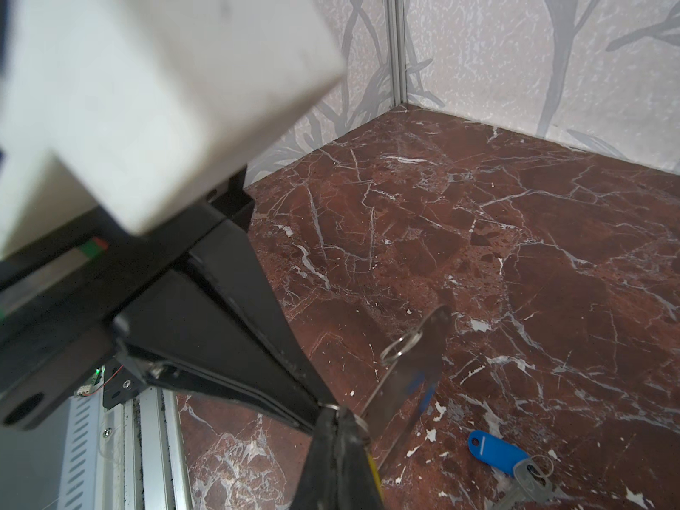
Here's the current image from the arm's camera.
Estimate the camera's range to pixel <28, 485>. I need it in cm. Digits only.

31.0

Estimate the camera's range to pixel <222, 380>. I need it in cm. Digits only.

8.7

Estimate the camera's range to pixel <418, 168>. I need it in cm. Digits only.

56.4

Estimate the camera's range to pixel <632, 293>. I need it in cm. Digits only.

31.7

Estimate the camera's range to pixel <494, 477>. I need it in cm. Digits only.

23.9

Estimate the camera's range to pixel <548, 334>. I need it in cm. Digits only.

30.6

